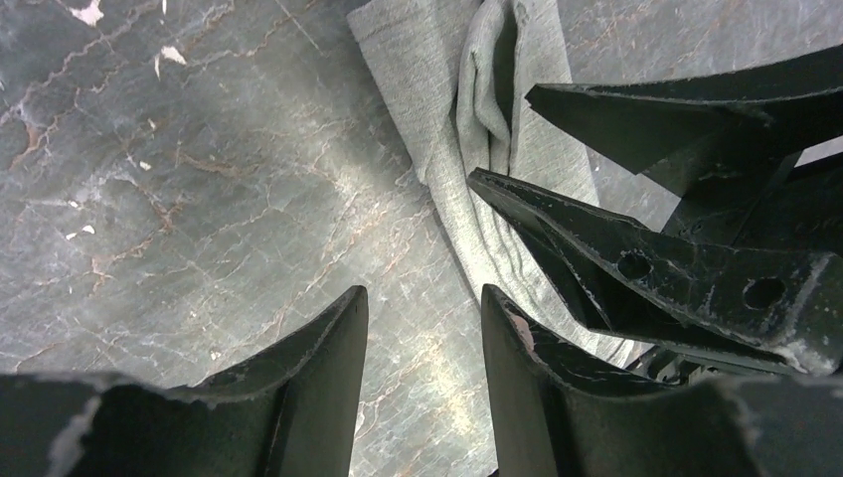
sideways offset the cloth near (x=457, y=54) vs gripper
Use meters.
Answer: Right: 0.016m.
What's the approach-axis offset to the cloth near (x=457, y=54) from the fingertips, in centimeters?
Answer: Approx. 11.4cm.
